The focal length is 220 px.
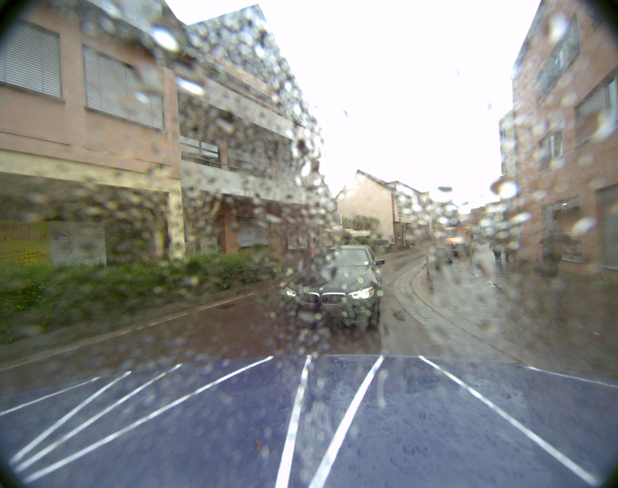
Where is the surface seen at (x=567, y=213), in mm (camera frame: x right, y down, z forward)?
(9609, -1232, 8103)

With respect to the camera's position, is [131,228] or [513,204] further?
[513,204]

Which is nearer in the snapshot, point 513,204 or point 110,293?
point 110,293

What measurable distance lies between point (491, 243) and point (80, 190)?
57.5ft

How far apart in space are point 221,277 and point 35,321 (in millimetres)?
3503

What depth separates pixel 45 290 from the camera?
147 inches

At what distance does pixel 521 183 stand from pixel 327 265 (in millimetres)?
13052

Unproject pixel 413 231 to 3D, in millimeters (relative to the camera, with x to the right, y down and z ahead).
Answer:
(15335, -2301, 32298)

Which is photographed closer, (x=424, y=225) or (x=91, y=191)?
(x=91, y=191)

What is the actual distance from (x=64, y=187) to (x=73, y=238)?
9.45 ft

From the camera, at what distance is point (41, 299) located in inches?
140

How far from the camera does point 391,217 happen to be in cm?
2741

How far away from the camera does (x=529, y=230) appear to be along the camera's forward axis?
437 inches

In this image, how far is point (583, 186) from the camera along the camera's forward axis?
22.7 feet

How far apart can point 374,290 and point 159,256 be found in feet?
27.5

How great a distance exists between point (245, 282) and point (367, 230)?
70.5 ft

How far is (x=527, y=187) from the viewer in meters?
11.2

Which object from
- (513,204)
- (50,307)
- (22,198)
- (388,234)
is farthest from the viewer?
(388,234)

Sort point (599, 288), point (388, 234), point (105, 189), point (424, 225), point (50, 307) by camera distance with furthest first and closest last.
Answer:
point (424, 225), point (388, 234), point (599, 288), point (105, 189), point (50, 307)

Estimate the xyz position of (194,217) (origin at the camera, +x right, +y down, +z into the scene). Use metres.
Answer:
(-5.04, -1.27, 9.49)

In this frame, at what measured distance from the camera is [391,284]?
293 inches

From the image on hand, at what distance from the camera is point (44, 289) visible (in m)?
3.73

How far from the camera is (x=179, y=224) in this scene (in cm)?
658
